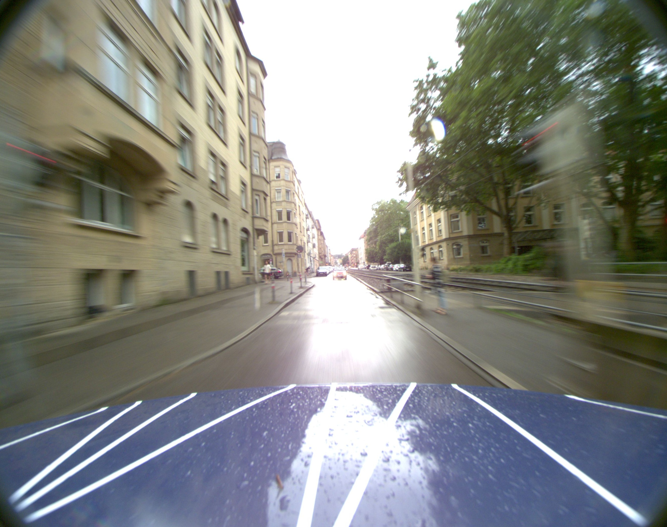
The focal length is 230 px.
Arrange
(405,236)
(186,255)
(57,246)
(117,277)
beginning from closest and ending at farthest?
(57,246)
(117,277)
(186,255)
(405,236)

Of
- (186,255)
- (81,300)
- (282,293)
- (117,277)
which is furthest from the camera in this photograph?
(282,293)

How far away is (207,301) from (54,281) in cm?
540

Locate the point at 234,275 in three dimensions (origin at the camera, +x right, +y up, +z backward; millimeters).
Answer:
(-6225, -583, -14450)

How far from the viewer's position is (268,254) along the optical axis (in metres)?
35.3

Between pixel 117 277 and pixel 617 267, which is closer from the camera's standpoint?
pixel 117 277

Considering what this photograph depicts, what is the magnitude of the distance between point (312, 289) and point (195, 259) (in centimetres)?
750

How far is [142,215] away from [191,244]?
2823 millimetres

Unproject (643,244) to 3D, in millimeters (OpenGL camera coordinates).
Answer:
(36803, 2560, -27955)

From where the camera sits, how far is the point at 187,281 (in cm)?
1029

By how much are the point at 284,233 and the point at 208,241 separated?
2327 cm

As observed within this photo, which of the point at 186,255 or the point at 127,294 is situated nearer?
the point at 127,294

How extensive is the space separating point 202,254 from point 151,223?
3.16 meters

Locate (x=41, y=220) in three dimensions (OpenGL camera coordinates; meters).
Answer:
(-3.55, 0.56, -2.84)

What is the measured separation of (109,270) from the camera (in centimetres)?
665

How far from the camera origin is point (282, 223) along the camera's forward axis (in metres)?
34.8

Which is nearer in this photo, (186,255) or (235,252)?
(186,255)

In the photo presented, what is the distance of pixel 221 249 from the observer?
42.9 feet

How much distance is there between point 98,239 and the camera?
6416 millimetres

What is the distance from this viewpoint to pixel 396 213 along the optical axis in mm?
68772

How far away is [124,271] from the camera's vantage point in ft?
23.4

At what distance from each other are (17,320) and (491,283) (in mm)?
22036

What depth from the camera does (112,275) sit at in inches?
266
